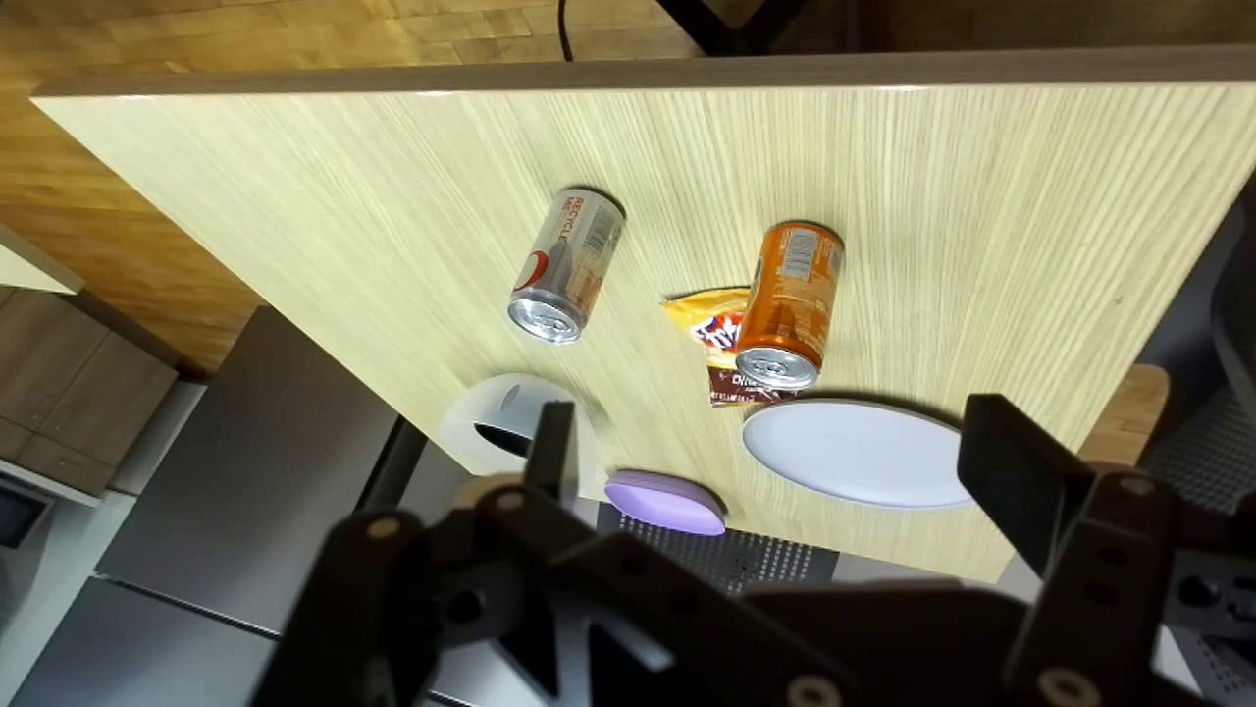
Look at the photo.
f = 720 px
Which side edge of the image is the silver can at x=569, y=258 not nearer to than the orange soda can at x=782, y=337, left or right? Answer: right
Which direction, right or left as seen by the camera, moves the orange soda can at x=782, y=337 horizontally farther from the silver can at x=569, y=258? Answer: right
